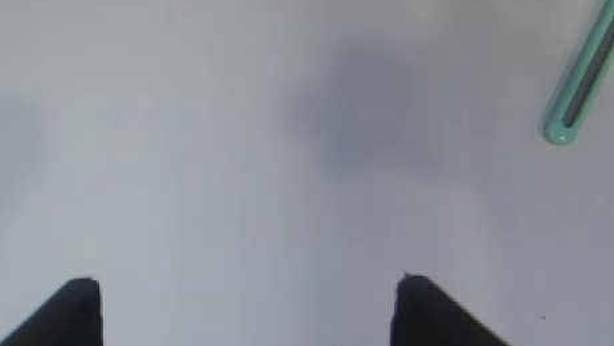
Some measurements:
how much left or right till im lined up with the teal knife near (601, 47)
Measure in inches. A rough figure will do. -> 7 inches right or so.
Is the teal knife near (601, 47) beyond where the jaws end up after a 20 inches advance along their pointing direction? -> no
